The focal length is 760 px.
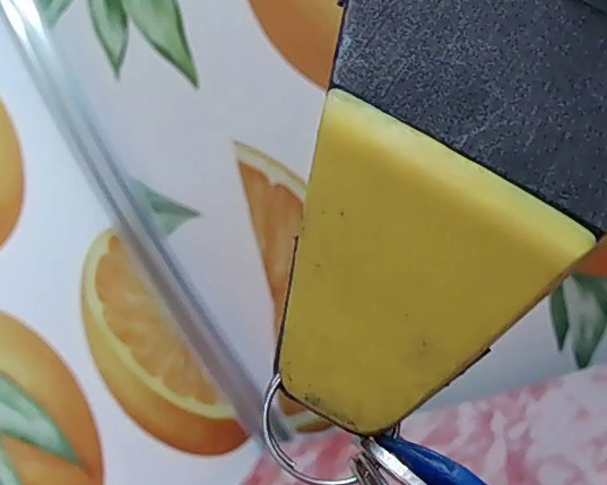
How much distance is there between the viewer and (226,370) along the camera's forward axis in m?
0.89

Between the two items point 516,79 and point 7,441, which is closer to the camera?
point 516,79

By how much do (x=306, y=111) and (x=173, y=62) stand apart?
0.16 metres

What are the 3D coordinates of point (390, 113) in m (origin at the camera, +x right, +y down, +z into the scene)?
(0.010, -0.015, 0.086)

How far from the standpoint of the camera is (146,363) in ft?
2.71

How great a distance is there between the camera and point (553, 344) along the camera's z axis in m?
0.71

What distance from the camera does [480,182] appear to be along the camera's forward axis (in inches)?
3.27

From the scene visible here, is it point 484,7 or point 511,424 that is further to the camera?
point 511,424

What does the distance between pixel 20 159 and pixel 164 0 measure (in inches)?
8.98

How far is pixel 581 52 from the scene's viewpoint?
9.1cm

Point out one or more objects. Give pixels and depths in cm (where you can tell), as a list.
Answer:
- thin silver ring (278, 431)
- blue key (442, 479): 10.1 cm

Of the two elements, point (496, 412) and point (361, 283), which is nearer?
point (361, 283)

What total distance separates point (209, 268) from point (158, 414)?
17.4 centimetres

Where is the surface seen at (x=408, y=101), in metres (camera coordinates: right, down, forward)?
(0.012, -0.016, 0.087)

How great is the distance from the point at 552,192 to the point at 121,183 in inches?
31.53

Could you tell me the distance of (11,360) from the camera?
693 millimetres

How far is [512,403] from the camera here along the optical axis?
68.3 centimetres

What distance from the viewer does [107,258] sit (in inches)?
32.66
